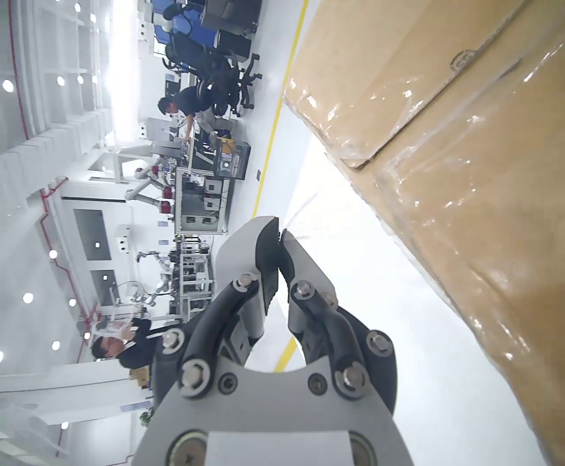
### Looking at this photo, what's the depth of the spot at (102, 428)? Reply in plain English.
The estimated depth of the spot at (102, 428) from the camera is 5454 millimetres.

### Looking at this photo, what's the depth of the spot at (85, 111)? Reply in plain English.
The estimated depth of the spot at (85, 111) from the camera is 6583 millimetres.

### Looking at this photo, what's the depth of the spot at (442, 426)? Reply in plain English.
The estimated depth of the spot at (442, 426) from the camera is 220 millimetres.

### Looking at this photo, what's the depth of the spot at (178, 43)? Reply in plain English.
The estimated depth of the spot at (178, 43) from the camera is 2134 millimetres.

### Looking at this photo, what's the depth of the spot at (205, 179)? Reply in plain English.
The estimated depth of the spot at (205, 179) from the camera is 3347 millimetres.

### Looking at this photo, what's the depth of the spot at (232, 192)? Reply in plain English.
The estimated depth of the spot at (232, 192) from the camera is 3559 millimetres.

